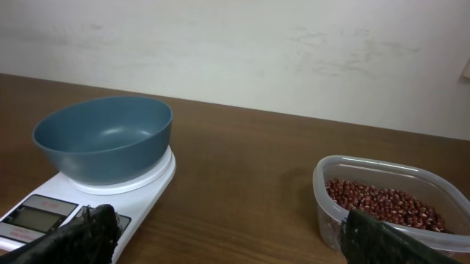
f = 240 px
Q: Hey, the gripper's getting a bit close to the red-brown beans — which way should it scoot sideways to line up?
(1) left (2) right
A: 2
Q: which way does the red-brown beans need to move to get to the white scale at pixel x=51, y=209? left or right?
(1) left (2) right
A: 1
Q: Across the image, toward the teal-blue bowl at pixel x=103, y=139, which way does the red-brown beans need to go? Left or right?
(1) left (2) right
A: 1
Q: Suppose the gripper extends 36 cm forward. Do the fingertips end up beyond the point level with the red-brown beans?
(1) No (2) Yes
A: 2
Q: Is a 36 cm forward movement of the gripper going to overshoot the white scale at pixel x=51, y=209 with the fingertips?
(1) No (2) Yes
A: 2
